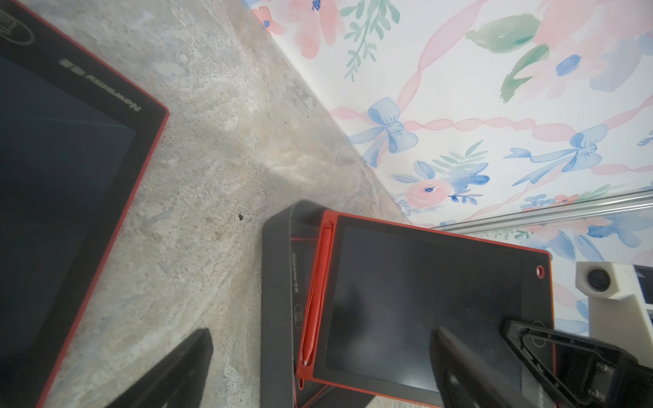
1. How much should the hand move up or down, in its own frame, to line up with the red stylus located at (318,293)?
down by 7.1 centimetres
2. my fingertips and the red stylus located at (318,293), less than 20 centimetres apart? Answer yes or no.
yes
